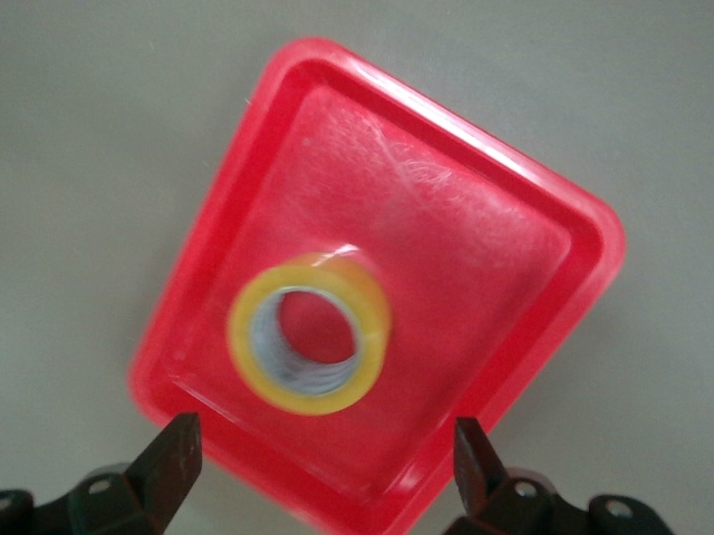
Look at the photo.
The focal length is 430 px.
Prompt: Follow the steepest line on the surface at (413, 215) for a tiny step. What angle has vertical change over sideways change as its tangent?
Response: 1 deg

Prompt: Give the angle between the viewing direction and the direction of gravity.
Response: 17 deg

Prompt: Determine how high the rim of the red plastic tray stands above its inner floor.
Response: 3.4 cm

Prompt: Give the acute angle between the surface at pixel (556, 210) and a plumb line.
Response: 25 deg

